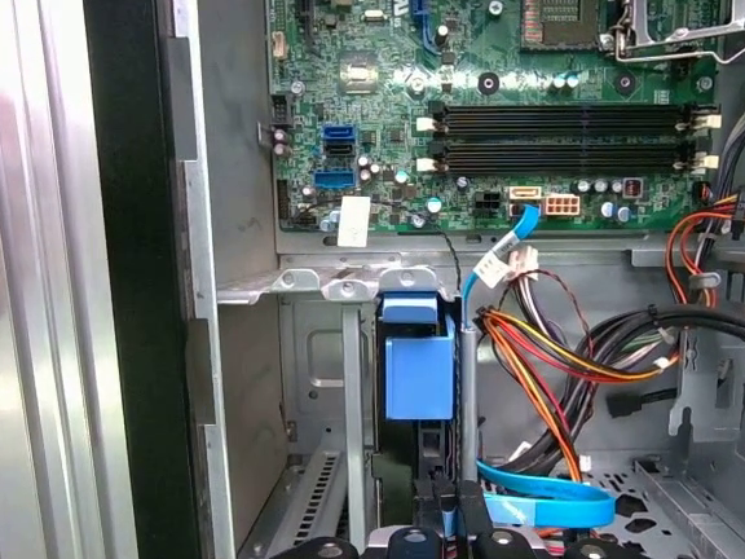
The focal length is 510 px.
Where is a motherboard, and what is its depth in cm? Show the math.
Location: (455, 106)
Edges: (273, 110), (715, 110)
Apparent span = 715 - 273 = 442 px
True span: about 24.3 cm
Depth = focal length * true span / apparent span = 510 * 24.3 / 442 = 28.0 cm
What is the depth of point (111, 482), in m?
0.345
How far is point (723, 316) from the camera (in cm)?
24.3
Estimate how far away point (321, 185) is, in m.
0.291
